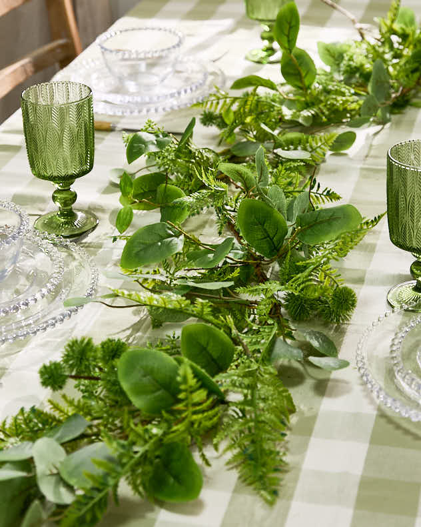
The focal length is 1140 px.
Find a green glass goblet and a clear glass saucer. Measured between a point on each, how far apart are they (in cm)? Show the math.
Green glass goblet: at (60, 149), depth ≈ 127.2 cm
Clear glass saucer: at (155, 97), depth ≈ 159.0 cm
Gap across the image ≈ 13.7 cm
Depth gap = 159.0 - 127.2 = 31.8 cm
Total distance = √(gap across the image² + depth gap²) = √(13.7² + 31.8²) = 34.6 cm
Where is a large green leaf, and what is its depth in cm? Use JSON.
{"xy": [327, 223], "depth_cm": 109.7}
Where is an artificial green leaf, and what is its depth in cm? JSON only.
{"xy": [49, 471], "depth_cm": 92.0}
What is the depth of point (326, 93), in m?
1.571
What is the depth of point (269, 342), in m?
1.039
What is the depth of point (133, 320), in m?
1.144
